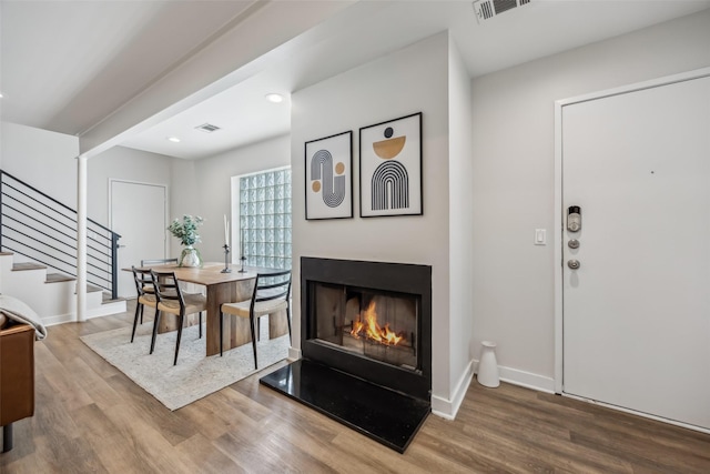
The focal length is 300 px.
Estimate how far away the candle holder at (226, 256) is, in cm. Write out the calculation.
Edge pixels: (227, 244), (225, 273)
Real span ≈ 33.1 cm
Span in the image = √((227 - 225)² + (273 - 244)²) = 29 px
Depth = focal length · real span / span in the image = 300 · 33.1 / 29 = 342.4 cm
